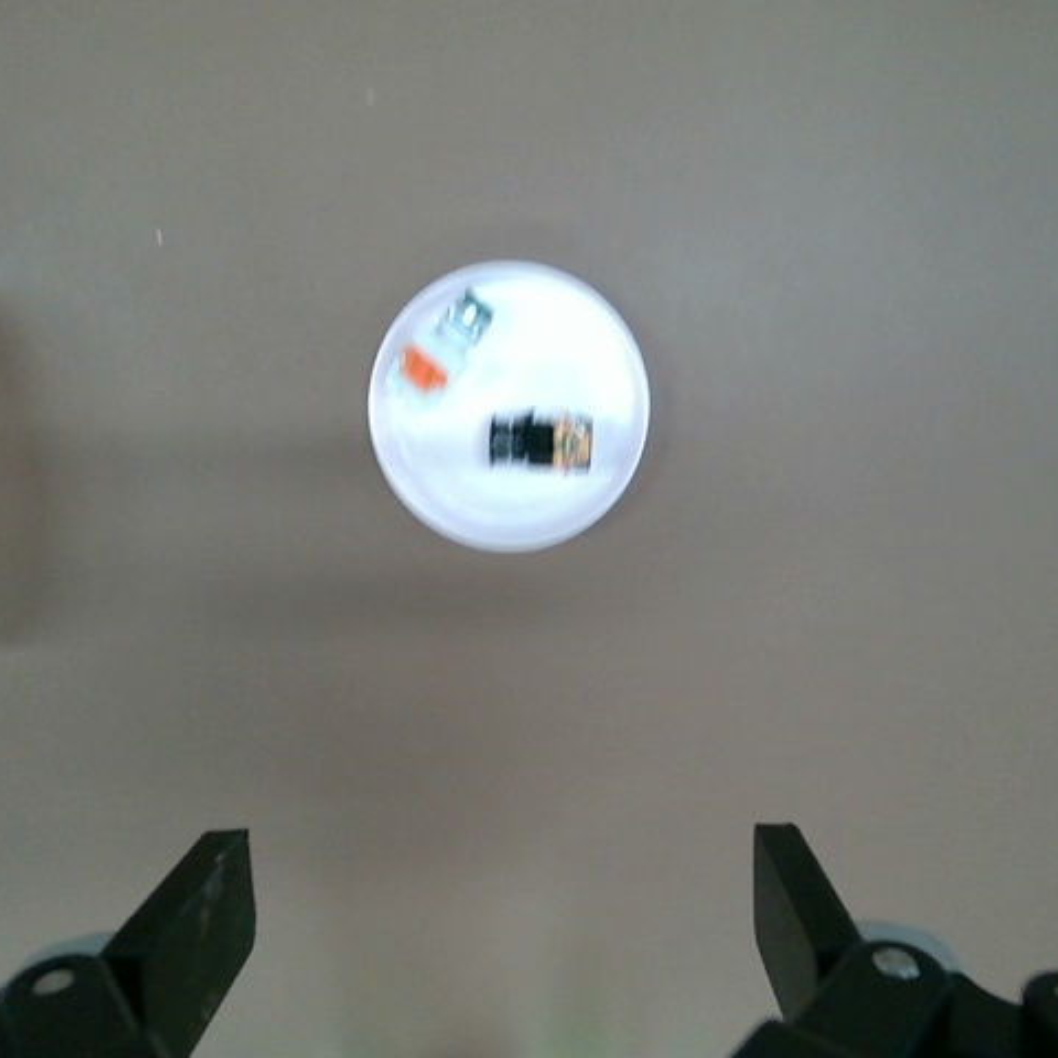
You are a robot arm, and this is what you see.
* **the white plate at (556, 351) depth from viewpoint (cm):** 56.2
* **the white plate at (556, 351) width (cm):** 18.5
